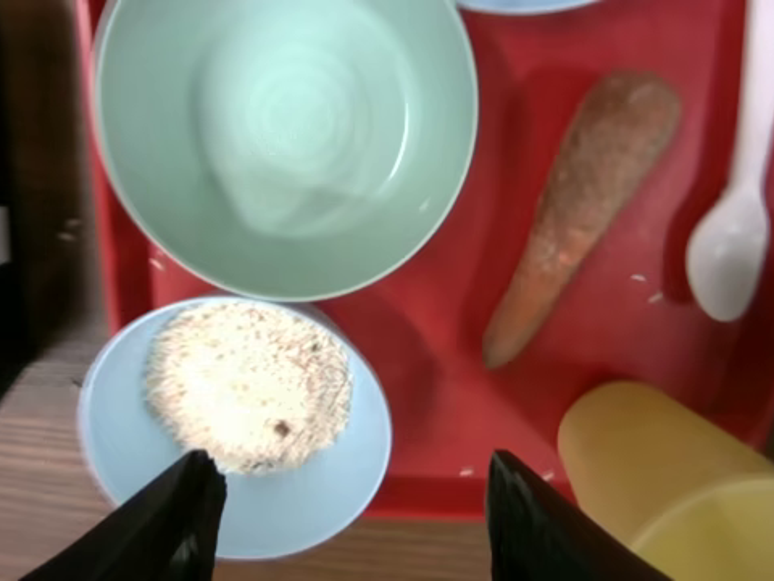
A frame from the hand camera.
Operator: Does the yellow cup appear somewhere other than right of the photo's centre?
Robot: no
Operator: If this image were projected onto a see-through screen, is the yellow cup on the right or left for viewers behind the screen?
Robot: left
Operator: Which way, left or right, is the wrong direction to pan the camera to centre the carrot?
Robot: left
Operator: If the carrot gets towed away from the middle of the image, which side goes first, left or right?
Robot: right
